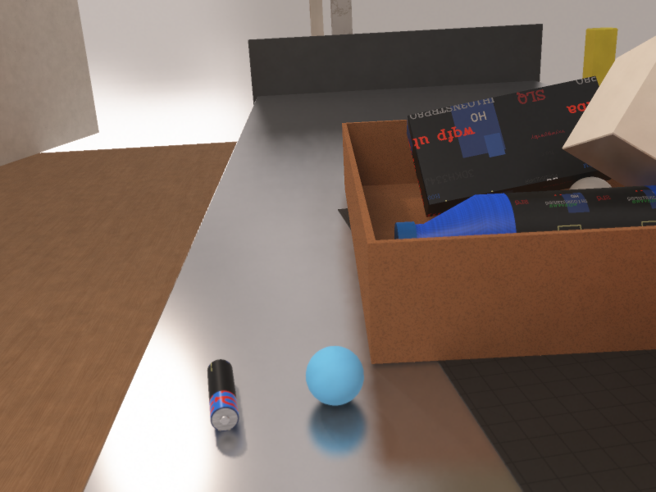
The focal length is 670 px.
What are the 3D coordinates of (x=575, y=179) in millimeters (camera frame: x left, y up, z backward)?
(-223, 60, -602)

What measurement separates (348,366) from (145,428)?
109 mm

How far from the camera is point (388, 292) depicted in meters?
0.376

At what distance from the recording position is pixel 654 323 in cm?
38.5

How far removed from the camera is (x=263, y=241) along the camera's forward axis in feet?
2.001

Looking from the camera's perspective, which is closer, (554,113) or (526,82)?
(554,113)

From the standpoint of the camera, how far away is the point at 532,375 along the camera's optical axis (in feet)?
1.214

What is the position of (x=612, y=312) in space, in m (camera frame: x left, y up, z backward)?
(-0.163, -0.038, -0.382)

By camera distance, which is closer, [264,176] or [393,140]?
[393,140]

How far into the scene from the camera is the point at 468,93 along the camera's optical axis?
58.16 inches

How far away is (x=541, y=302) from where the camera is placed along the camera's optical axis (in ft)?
1.245

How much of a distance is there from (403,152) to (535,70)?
1033 mm

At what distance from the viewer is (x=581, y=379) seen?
0.364m

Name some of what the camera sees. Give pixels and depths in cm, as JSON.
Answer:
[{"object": "ball", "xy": [334, 375], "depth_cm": 33.8}, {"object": "battery", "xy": [222, 395], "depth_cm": 34.3}, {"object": "box", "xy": [499, 145], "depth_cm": 60.0}]

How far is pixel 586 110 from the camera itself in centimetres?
52.9

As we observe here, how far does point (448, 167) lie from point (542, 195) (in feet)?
0.473

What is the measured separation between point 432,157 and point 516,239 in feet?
0.817
